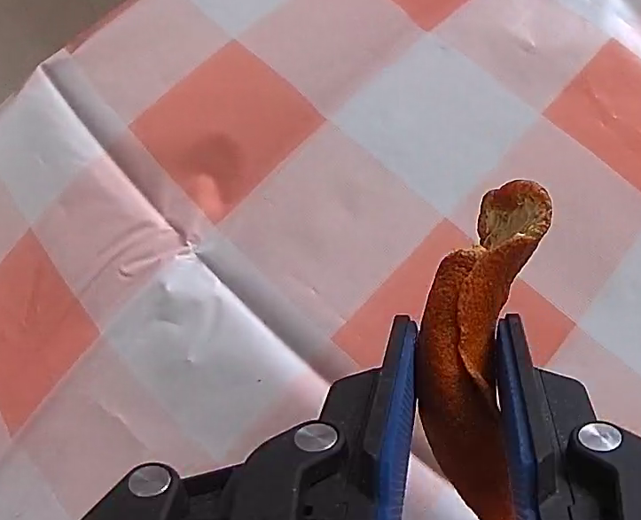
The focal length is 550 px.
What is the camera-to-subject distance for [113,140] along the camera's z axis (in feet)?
0.654

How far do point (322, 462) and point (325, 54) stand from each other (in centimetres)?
16.5

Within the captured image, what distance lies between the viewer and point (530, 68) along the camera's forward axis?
0.628ft

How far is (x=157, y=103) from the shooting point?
20.2 centimetres

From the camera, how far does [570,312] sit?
0.163 meters

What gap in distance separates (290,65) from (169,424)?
136 millimetres

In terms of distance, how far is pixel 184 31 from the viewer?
0.213 meters

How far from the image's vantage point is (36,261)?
188 millimetres

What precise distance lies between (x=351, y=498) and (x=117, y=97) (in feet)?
0.610

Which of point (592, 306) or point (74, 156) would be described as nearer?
point (592, 306)

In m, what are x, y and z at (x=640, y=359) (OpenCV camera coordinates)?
(0.103, 0.036, 0.156)

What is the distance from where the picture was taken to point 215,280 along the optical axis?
179mm

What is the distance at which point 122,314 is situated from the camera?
17.9 cm

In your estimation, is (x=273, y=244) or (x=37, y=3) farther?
(x=37, y=3)

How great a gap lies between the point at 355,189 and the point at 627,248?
9.7 centimetres

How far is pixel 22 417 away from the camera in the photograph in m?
0.172

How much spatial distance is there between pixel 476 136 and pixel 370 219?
49 mm

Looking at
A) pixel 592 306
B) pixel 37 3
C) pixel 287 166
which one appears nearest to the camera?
pixel 592 306

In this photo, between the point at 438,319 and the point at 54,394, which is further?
the point at 54,394

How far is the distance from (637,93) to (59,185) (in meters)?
0.232

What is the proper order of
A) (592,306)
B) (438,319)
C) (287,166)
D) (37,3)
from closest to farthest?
(438,319) → (592,306) → (287,166) → (37,3)

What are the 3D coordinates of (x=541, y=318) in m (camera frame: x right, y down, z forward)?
(0.070, 0.020, 0.164)

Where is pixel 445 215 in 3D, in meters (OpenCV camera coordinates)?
(0.041, -0.015, 0.178)
